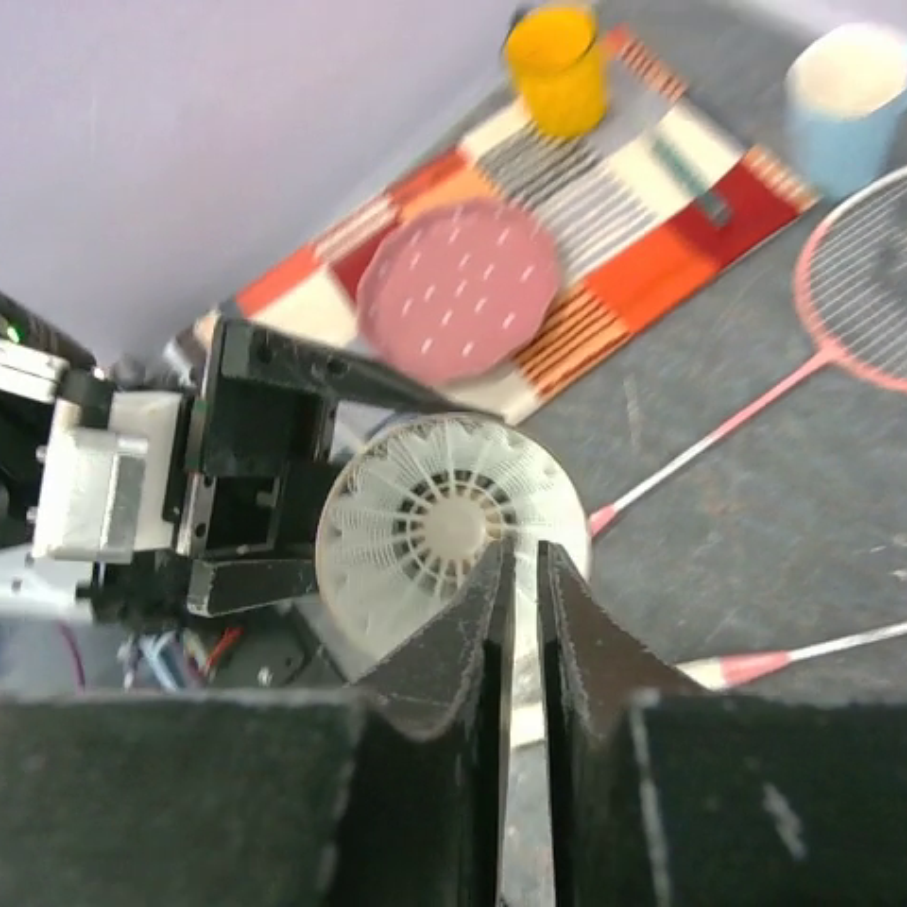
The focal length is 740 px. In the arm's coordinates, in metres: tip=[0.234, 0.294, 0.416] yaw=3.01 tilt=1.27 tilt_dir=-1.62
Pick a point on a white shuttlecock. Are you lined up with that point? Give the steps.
White shuttlecock: at (429, 531)
Spot straight below the gripper: (686, 700)
Gap right in the image ~ -0.032 m
Gap up in the image ~ 0.016 m
Image right, in the arm's axes = (cos(yaw), sin(yaw)) = (cos(3.01), sin(3.01)) = (-0.991, 0.131)
Image up, in the arm's axes = (-sin(yaw), cos(yaw)) = (-0.131, -0.991)
Move = gap right * image right + gap up * image up = -0.032 * (-0.991, 0.131) + 0.016 * (-0.131, -0.991) = (0.030, -0.020) m
New position = tip + move = (0.234, 0.294) + (0.030, -0.020) = (0.264, 0.274) m
Distance to move = sqrt(0.030**2 + (-0.020)**2) = 0.036 m
Lined up (within 0.02 m)? 0.036 >= 0.02, so no
